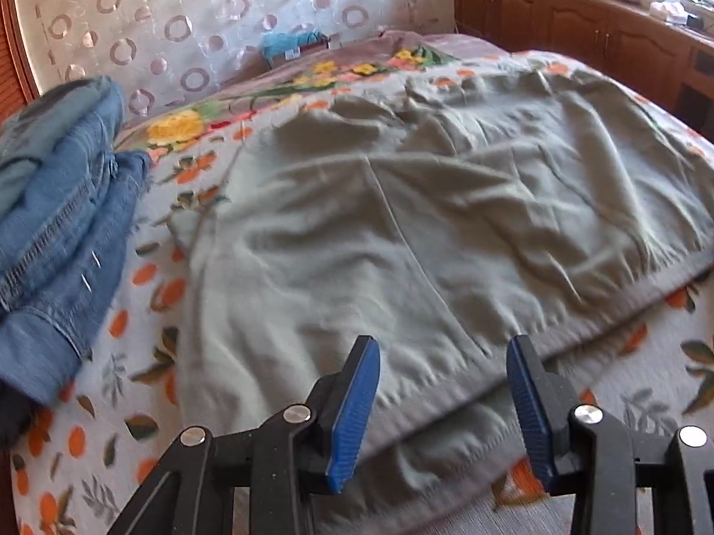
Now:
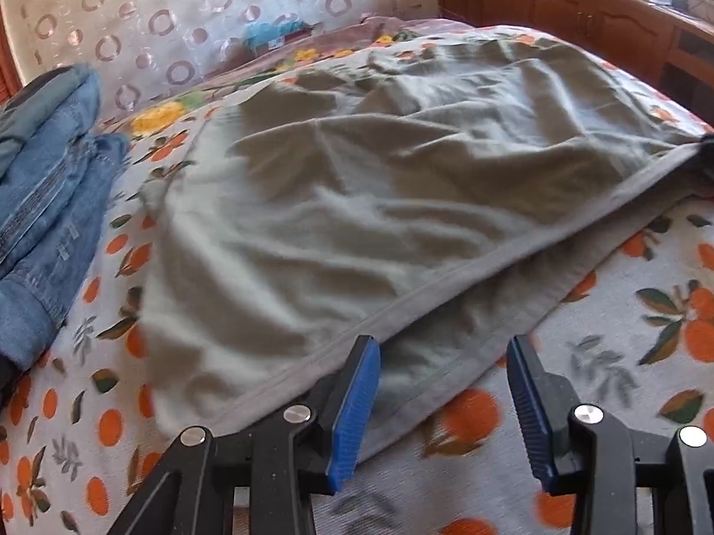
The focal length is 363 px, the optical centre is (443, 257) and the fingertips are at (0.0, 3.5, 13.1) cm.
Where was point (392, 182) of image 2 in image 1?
[445, 231]
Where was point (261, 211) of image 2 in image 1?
[303, 255]
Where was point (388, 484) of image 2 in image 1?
out of view
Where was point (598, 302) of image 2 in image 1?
[648, 355]
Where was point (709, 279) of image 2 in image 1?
out of view
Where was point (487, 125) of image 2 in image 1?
[537, 169]
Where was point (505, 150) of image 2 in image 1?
[556, 198]
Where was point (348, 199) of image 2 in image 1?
[395, 246]
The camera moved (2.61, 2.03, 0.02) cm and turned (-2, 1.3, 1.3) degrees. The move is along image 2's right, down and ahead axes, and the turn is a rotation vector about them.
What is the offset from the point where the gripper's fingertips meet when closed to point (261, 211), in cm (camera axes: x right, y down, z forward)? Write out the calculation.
Match in image 1: (303, 255)
Lens distortion: too large to triangulate
Estimated depth ≈ 18.4 cm
Right of the camera ≈ -10.2 cm
Down from the camera ≈ -2.6 cm
From the fingertips = (right, down, depth) - fingertips = (-10.2, -2.6, 18.4) - (0.0, 3.5, 13.1) = (-10.2, -6.1, 5.3) cm
Between the fingers? no
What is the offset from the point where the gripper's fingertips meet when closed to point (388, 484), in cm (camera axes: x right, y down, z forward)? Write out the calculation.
Match in image 1: out of view, so can't triangulate
Estimated depth ≈ 11.1 cm
Right of the camera ≈ -2.0 cm
Down from the camera ≈ 8.2 cm
From the fingertips = (right, down, depth) - fingertips = (-2.0, 8.2, 11.1) - (0.0, 3.5, 13.1) = (-2.0, 4.7, -2.0) cm
Between the fingers? no
